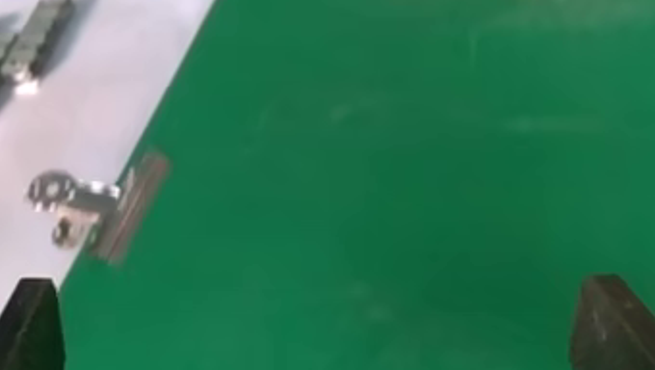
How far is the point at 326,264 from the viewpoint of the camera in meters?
0.39

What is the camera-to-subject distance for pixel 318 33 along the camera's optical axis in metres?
0.52

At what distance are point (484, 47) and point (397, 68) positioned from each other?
0.05 metres

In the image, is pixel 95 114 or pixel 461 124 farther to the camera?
pixel 95 114

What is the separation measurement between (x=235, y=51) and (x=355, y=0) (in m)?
0.09

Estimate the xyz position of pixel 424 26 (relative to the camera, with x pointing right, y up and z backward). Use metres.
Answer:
(0.057, 0.094, -0.517)

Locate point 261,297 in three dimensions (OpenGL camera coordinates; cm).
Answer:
(-3.1, -5.2, -38.4)

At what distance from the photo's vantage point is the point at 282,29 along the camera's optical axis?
1.745 ft

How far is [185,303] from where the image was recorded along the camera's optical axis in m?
0.39

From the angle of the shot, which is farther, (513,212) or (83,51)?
(83,51)

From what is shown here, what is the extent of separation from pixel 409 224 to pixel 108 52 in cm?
43.9

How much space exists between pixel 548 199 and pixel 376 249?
0.09 metres

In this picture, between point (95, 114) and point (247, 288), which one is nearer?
point (247, 288)

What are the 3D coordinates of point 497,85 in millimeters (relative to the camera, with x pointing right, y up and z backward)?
(91, 53, -472)

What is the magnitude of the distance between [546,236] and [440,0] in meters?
0.20

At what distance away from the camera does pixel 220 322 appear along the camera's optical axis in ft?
1.23

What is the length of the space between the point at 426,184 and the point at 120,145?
0.32 meters

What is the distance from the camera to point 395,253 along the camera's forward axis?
1.295ft

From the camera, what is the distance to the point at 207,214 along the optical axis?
425 millimetres

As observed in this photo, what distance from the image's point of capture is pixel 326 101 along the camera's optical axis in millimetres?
478

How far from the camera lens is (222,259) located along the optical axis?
0.40m
